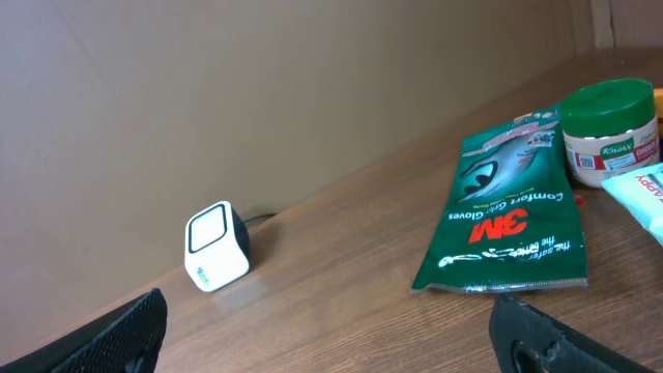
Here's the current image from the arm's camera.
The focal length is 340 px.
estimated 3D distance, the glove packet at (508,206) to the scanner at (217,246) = 393 mm
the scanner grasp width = 107 mm
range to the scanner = 505 mm
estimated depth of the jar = 287 mm
